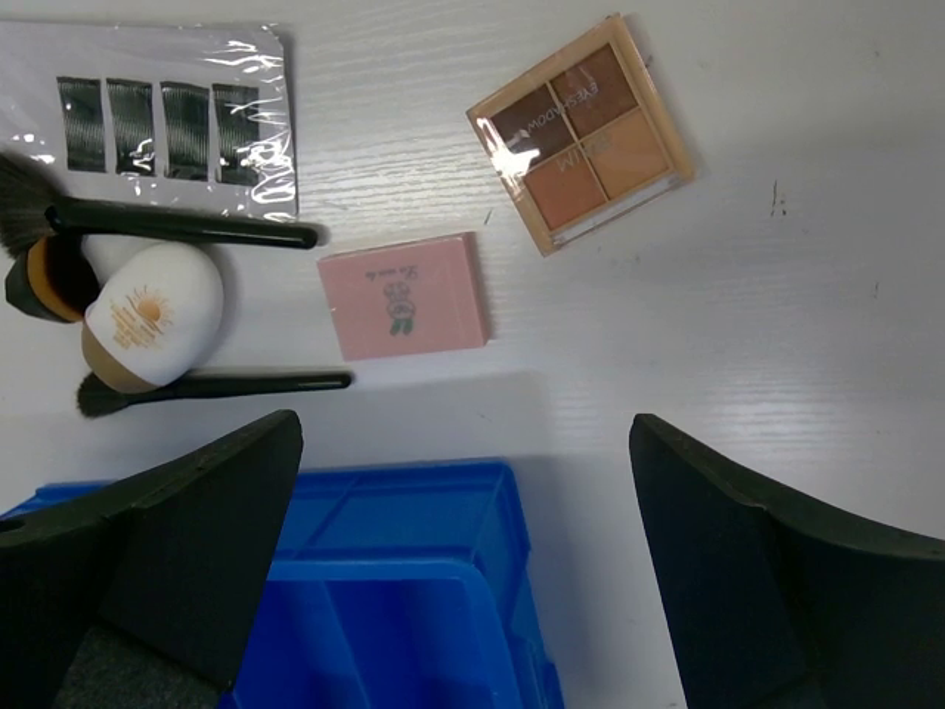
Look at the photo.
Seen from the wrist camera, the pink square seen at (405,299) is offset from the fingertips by 32mm left.
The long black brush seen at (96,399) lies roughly 289mm from the fingertips.
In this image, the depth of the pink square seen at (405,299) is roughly 268mm.
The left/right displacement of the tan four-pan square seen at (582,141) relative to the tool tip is 43mm right.
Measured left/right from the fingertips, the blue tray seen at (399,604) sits 45mm left.
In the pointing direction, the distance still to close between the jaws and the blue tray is 21mm.
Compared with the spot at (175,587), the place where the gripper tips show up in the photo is higher.
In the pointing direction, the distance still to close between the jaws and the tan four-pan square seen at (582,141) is 130mm.
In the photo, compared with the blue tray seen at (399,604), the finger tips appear higher.
